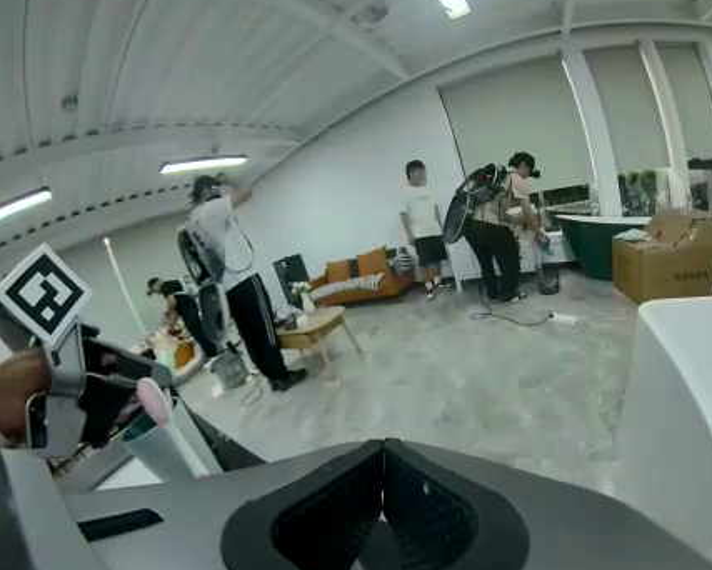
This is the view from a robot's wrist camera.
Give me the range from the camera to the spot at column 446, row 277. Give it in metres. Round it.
3.3
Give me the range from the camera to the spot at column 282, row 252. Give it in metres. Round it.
5.0
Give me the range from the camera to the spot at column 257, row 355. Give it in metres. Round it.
2.0
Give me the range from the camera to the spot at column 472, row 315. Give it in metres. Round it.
2.1
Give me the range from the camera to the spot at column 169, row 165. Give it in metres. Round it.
2.5
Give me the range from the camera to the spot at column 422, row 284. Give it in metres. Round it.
3.6
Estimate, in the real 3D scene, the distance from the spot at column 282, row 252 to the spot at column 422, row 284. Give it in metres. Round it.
2.9
